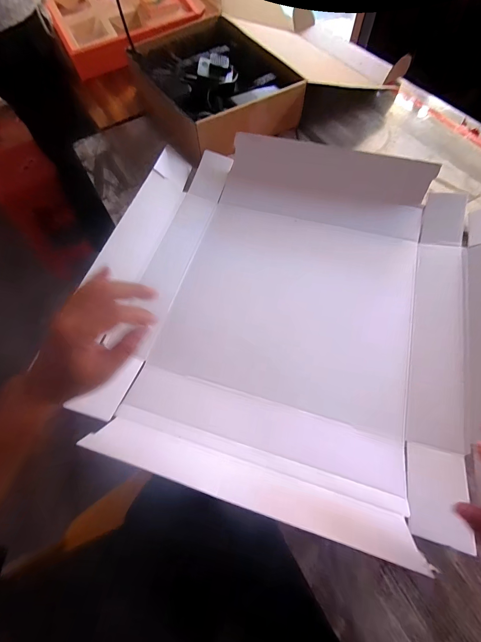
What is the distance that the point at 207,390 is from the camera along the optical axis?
457mm

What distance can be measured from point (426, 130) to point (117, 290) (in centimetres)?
72.7

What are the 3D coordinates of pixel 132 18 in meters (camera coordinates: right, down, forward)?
(-0.300, -0.839, 0.776)

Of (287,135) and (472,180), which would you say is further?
(287,135)

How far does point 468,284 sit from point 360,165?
0.273m

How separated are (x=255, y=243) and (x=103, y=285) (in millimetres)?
356

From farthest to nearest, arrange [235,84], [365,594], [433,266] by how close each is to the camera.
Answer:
[235,84] → [433,266] → [365,594]

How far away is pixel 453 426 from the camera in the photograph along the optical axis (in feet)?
1.161

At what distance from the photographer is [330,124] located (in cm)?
64.2

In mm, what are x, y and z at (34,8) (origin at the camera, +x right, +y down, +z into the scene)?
(-507, -767, 688)

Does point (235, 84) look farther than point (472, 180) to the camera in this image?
Yes

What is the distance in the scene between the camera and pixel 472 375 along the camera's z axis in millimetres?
370

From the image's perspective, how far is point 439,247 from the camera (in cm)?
48.3

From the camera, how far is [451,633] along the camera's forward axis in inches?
11.24

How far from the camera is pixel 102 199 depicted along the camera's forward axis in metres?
0.563

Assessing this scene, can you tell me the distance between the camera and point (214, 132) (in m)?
0.553

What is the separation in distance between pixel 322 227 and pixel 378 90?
462mm

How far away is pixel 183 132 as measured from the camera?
1.905 ft

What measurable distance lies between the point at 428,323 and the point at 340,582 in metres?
0.366

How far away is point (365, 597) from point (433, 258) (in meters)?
0.486

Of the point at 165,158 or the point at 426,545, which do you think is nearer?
the point at 426,545

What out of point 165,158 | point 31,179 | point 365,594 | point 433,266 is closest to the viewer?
point 365,594

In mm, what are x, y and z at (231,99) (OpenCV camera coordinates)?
(-19, -476, 601)
